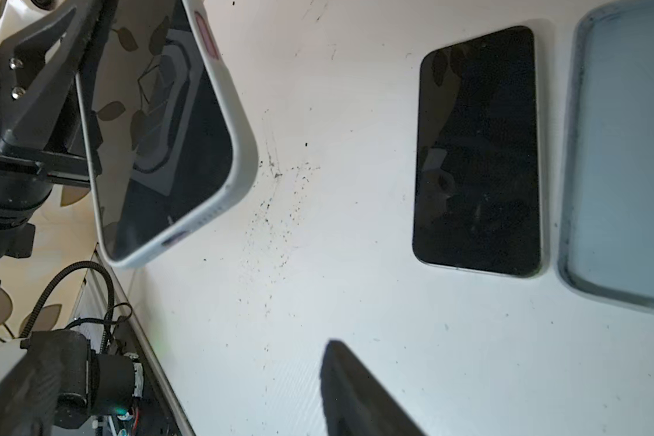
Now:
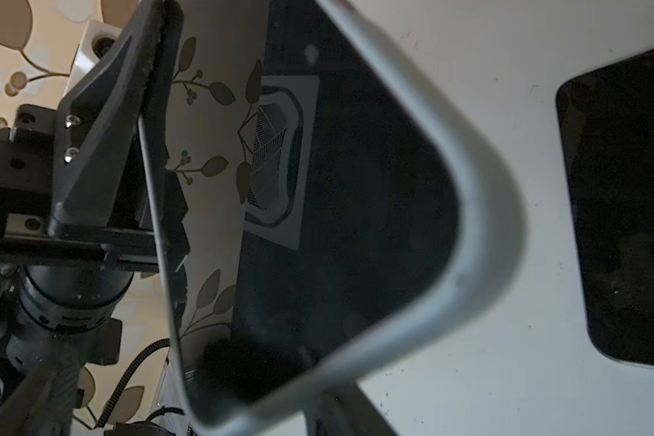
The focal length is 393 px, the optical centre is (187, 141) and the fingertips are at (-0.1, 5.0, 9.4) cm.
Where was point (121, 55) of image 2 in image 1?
[65, 20]
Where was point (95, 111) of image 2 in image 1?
[36, 57]
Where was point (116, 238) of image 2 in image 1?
[49, 159]
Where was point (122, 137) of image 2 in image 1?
[62, 86]
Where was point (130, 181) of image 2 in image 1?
[64, 118]
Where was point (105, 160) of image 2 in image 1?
[48, 101]
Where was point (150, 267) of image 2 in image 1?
[71, 181]
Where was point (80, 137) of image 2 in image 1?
[26, 80]
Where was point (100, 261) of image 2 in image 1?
[33, 174]
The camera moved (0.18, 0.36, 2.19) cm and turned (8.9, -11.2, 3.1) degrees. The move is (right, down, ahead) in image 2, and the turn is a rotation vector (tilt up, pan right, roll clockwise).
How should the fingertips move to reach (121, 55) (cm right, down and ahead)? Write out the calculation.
Same point in image 1: (65, 20)
Lens distortion: small, but non-square pixels can throw off triangulation
Depth ≈ 15.5 cm
Right of the camera ≈ -2.6 cm
Down from the camera ≈ -3.2 cm
Offset = (right, down, depth) − fingertips = (-2.6, -3.2, 15.5) − (-0.1, 5.0, 9.4) = (-2.5, -8.2, 6.1) cm
Is that point where the fingertips would close? no
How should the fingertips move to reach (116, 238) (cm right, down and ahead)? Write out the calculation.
Same point in image 1: (49, 159)
Lens distortion: small, but non-square pixels can throw off triangulation
Depth ≈ 15.6 cm
Right of the camera ≈ -2.8 cm
Down from the camera ≈ 3.6 cm
Offset = (right, down, depth) − fingertips = (-2.8, 3.6, 15.6) − (-0.1, 5.0, 9.4) = (-2.7, -1.4, 6.2) cm
Is that point where the fingertips would close? no
